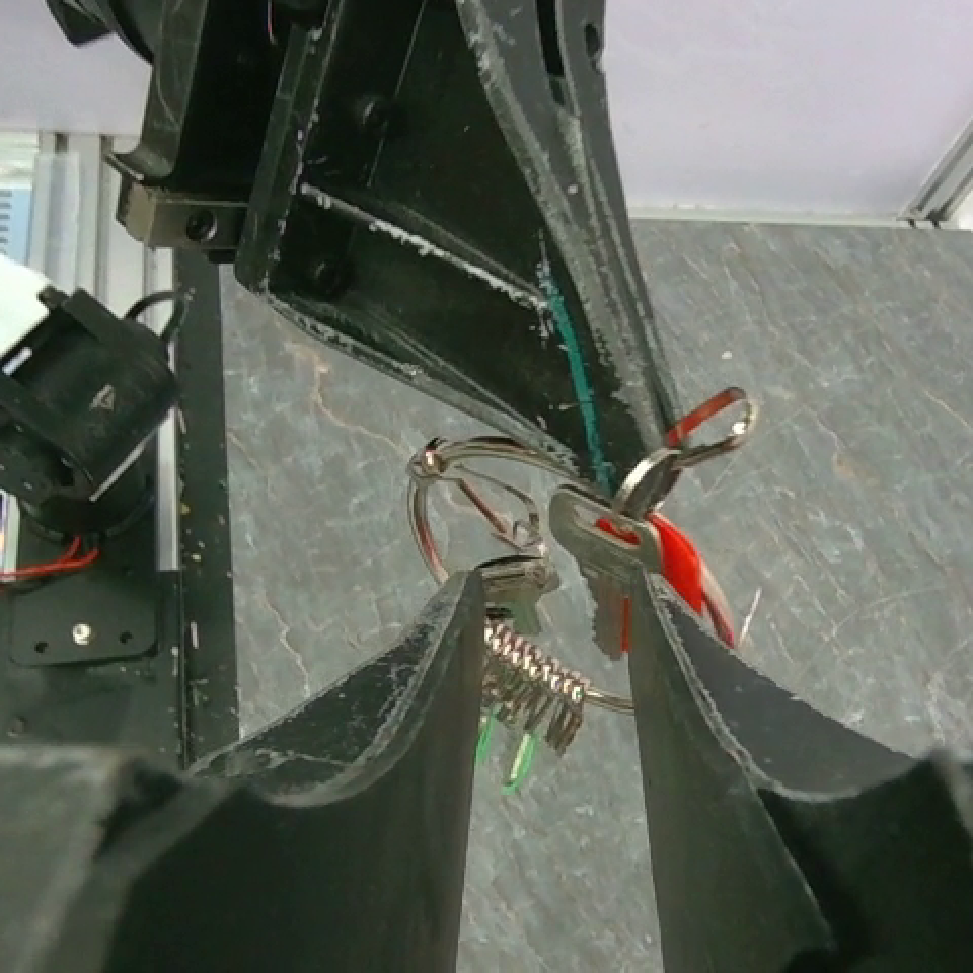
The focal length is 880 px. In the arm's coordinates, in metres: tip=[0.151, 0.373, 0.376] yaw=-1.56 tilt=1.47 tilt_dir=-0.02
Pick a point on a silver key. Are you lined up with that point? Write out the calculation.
Silver key: at (617, 548)
Going straight down, the gripper lands at: (382, 898)
Error right in the picture ≈ 0.012 m
Error up in the picture ≈ 0.011 m
Picture right, in the arm's axes = (cos(yaw), sin(yaw)) = (cos(-1.56), sin(-1.56)) = (0.011, -1.000)
Picture up, in the arm's axes = (-sin(yaw), cos(yaw)) = (1.000, 0.011)
Move = error right × picture right + error up × picture up = 0.012 × (0.011, -1.000) + 0.011 × (1.000, 0.011) = (0.011, -0.012) m
Goal = tip + move = (0.151, 0.373) + (0.011, -0.012) = (0.162, 0.361) m
Length of the move = √(0.011² + (-0.012)²) = 0.016 m
Lined up (within 0.02 m)? 0.016 < 0.02, so yes
